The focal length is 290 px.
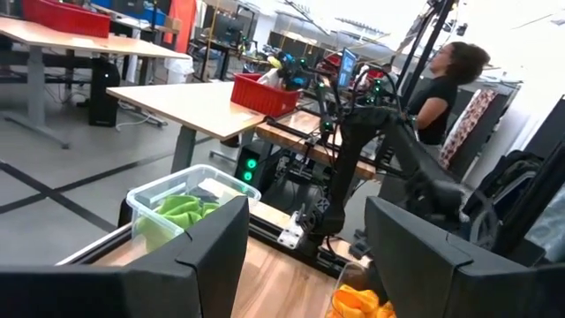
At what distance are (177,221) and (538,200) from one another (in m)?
0.76

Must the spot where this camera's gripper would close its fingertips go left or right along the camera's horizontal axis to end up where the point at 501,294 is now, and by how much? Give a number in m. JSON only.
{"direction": "right", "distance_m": 0.027}

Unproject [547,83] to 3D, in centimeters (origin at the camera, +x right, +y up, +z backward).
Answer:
(379.0, 112.2, -406.9)

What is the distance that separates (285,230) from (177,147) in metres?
1.31

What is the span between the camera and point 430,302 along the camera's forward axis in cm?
6.8

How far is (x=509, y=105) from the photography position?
180.72 inches

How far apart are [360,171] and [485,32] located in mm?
4686

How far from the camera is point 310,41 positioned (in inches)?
205.67

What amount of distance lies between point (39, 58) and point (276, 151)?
215.2 centimetres

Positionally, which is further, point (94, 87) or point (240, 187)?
point (94, 87)

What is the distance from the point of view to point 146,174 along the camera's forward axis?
257.4 centimetres

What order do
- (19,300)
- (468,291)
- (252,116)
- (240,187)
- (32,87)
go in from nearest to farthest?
(19,300) → (468,291) → (240,187) → (252,116) → (32,87)

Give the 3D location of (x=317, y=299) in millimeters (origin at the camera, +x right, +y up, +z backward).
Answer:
(75, -313, -649)

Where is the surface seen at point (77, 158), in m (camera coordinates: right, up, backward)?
(-1.790, 0.026, -2.448)

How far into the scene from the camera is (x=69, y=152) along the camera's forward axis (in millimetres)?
2508

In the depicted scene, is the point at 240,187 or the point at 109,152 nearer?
the point at 240,187

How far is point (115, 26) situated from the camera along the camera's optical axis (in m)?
3.68

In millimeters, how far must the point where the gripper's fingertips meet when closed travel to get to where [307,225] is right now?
652

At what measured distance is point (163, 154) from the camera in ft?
10.02

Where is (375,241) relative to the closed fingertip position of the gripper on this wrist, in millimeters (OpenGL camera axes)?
(20, -8, 14)

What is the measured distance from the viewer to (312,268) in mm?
739

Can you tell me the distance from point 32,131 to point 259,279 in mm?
3046

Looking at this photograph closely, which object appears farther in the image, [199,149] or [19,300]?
[199,149]

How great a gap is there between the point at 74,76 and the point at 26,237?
257.7 cm

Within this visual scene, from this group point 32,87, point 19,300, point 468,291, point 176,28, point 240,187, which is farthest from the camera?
point 176,28

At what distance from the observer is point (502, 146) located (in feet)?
14.79

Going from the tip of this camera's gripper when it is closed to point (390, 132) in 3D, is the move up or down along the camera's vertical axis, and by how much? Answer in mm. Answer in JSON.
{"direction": "up", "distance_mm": 77}
